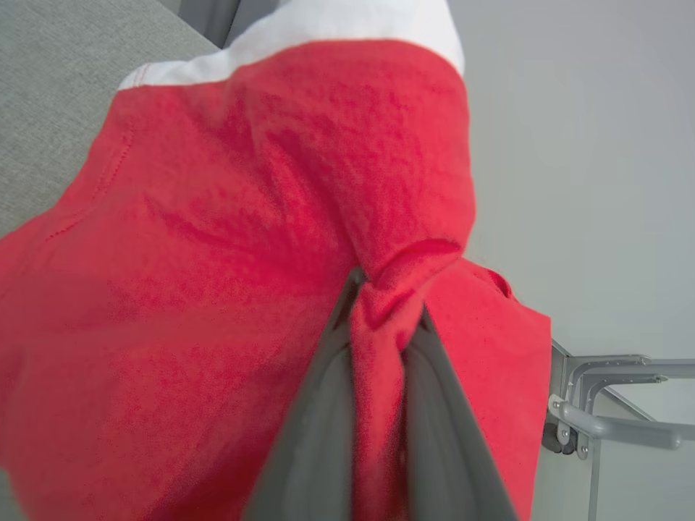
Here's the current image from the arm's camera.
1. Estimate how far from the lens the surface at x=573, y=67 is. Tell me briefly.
From the viewpoint of this photo, the surface at x=573, y=67 is 35.4 cm away.
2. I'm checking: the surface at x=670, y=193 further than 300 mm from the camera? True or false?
true
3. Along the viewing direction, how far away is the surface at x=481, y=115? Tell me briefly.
The distance from the camera to the surface at x=481, y=115 is 44.2 cm.
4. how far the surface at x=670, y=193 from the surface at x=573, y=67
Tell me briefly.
The distance separating the surface at x=670, y=193 and the surface at x=573, y=67 is roughly 23.6 cm.
